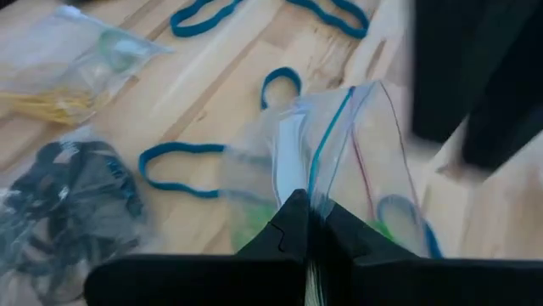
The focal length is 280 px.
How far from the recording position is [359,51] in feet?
1.272

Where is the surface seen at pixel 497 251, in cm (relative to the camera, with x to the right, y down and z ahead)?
(22.3, 9.6, 27.1)

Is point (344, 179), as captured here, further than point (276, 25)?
No

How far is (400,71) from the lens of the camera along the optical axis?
376mm

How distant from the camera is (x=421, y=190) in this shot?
0.295 metres

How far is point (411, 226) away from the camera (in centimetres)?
27.4

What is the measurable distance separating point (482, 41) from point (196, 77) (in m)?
0.318

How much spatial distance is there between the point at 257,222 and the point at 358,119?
16.1 centimetres

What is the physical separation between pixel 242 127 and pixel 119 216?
15.3 centimetres

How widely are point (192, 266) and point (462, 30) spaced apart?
82mm

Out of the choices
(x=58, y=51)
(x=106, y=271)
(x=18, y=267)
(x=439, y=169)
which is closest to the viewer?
(x=106, y=271)

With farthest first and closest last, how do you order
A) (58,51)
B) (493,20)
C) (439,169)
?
(58,51) > (439,169) > (493,20)

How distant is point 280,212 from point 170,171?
0.742 ft

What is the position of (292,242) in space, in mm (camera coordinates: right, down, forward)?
(4, 20, 64)

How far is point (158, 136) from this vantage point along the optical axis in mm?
299

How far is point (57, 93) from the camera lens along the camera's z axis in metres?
0.287

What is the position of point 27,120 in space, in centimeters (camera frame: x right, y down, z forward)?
(-26.7, -3.8, 29.4)

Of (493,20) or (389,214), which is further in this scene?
(389,214)

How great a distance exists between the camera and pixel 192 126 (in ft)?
1.011

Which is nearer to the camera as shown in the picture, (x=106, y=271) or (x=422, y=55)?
(x=106, y=271)

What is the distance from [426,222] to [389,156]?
76 millimetres

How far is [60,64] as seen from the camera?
1.091ft

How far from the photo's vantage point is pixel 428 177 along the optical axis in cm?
30.4
